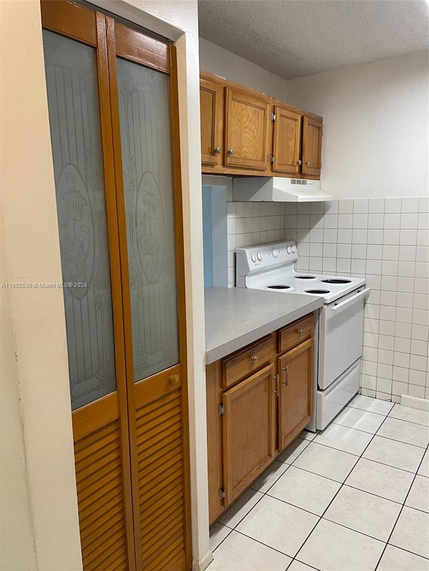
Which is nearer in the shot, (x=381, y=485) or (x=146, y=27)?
(x=146, y=27)

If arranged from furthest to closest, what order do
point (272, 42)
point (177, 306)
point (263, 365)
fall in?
point (272, 42)
point (263, 365)
point (177, 306)

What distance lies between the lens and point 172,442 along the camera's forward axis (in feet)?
5.21

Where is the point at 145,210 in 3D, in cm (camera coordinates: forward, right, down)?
(140, -23, -25)

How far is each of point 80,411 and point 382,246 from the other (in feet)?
8.51

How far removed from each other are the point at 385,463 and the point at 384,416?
610 millimetres

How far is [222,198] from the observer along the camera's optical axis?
278 cm

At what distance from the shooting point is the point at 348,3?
6.87 ft

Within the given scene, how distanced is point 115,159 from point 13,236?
1.51ft

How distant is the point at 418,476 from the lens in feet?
7.76

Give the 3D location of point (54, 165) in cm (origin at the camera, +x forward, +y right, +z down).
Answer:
(112, -42, -31)

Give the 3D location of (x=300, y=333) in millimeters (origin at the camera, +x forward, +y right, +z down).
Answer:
(2490, 503, 282)

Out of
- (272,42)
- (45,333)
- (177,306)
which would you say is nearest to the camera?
(45,333)

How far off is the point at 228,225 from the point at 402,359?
1.64 m

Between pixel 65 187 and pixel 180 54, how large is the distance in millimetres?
649

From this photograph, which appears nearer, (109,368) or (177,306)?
(109,368)

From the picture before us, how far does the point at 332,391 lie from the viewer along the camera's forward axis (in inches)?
113

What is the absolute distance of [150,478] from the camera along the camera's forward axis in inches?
59.0

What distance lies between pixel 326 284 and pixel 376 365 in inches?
31.5

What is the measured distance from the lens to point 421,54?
2.82 meters

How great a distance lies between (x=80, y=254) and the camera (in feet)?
3.97

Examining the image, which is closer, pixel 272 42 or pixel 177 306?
pixel 177 306

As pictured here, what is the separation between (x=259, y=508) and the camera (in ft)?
7.02
